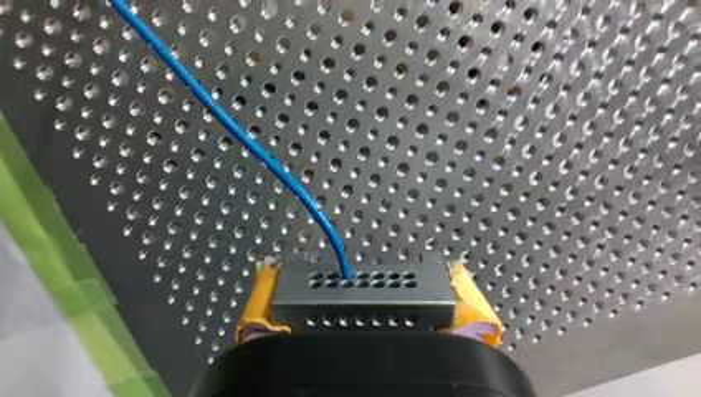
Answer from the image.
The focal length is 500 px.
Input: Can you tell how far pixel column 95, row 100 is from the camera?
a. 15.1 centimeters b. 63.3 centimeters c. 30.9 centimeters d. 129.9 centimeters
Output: c
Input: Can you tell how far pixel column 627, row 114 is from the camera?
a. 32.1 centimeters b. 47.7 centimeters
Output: a
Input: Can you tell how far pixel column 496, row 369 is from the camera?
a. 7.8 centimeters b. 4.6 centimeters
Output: a
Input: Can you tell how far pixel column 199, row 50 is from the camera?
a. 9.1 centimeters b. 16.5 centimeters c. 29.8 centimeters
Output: c
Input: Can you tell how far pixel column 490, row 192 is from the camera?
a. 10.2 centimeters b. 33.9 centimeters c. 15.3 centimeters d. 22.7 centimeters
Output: b
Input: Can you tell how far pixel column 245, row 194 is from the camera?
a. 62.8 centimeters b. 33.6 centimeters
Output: b
